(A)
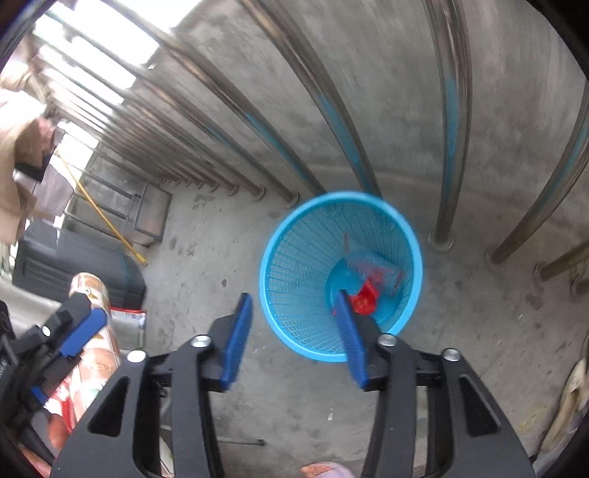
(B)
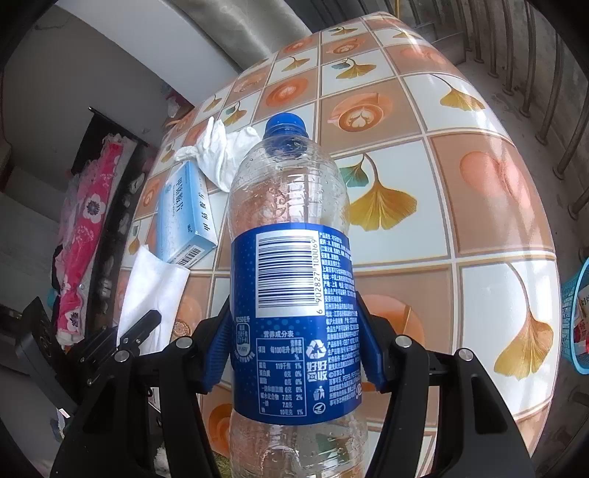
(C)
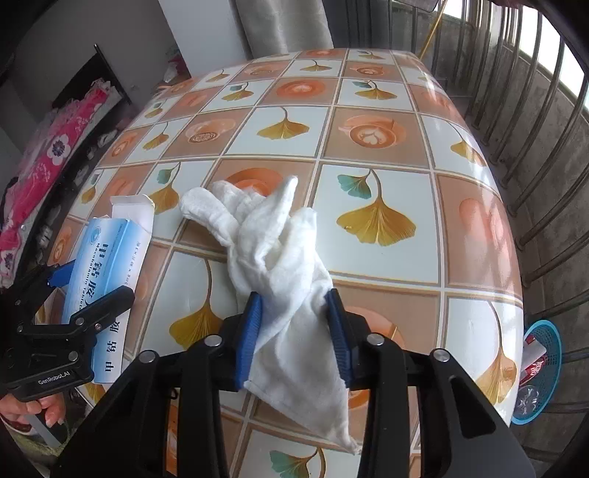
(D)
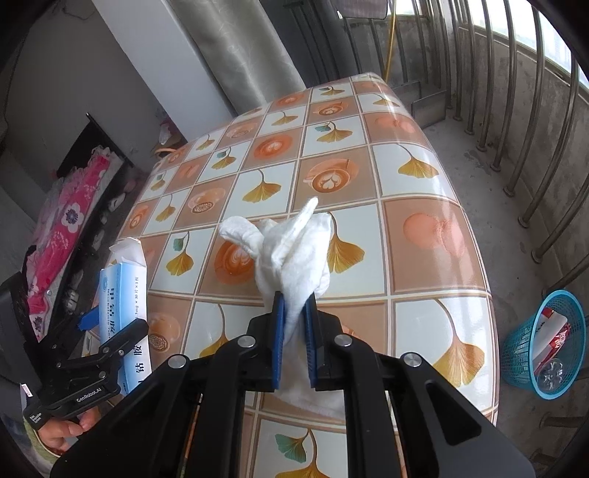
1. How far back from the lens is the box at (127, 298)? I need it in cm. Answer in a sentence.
The camera is separated from the box at (127, 298) by 15.2cm.
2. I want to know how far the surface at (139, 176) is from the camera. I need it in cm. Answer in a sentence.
The surface at (139, 176) sits 190.1cm from the camera.
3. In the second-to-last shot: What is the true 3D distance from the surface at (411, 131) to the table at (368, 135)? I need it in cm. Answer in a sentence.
distance from the surface at (411, 131) to the table at (368, 135) is roughly 4.9cm
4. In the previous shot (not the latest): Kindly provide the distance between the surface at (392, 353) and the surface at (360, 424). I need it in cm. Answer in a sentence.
The estimated distance from the surface at (360, 424) to the surface at (392, 353) is 6.9cm.
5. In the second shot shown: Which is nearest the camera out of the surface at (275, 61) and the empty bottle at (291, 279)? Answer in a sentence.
Comparing how far the surface at (275, 61) and the empty bottle at (291, 279) are from the camera, the nearer is the empty bottle at (291, 279).
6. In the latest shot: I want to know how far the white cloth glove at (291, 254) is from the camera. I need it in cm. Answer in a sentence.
From where the picture was taken, the white cloth glove at (291, 254) is about 14.1cm away.
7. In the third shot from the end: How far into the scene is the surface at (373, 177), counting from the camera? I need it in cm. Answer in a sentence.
The distance between the lens and the surface at (373, 177) is 15.8cm.
